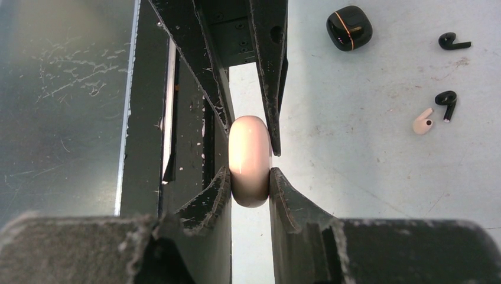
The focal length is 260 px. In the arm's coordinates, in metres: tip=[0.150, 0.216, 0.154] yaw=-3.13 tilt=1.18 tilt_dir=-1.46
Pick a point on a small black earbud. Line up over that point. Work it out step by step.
Small black earbud: at (448, 38)
Going straight down, the gripper lands at: (251, 172)
Offset right in the image ≈ 0.185 m
Offset up in the image ≈ 0.159 m
Image right, in the arm's axes = (cos(yaw), sin(yaw)) = (cos(-3.13), sin(-3.13)) = (-1.000, -0.012)
Image up, in the arm's axes = (-sin(yaw), cos(yaw)) = (0.012, -1.000)
Move = offset right × image right + offset up × image up = 0.185 × (-1.000, -0.012) + 0.159 × (0.012, -1.000) = (-0.183, -0.161) m
New position = tip + move = (0.150, 0.216) + (-0.183, -0.161) = (-0.033, 0.055) m
Length of the move = √((-0.183)² + (-0.161)²) = 0.244 m
Lined up already (within 0.02 m)? 0.244 ≥ 0.02, so no
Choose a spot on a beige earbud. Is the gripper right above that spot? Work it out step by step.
Beige earbud: at (423, 123)
Going straight down, the gripper lands at: (251, 172)
Offset right in the image ≈ 0.144 m
Offset up in the image ≈ 0.063 m
Image right, in the arm's axes = (cos(yaw), sin(yaw)) = (cos(-3.13), sin(-3.13)) = (-1.000, -0.012)
Image up, in the arm's axes = (-sin(yaw), cos(yaw)) = (0.012, -1.000)
Move = offset right × image right + offset up × image up = 0.144 × (-1.000, -0.012) + 0.063 × (0.012, -1.000) = (-0.143, -0.065) m
New position = tip + move = (0.150, 0.216) + (-0.143, -0.065) = (0.007, 0.151) m
Length of the move = √((-0.143)² + (-0.065)²) = 0.157 m
Lined up (within 0.02 m)? 0.157 ≥ 0.02, so no
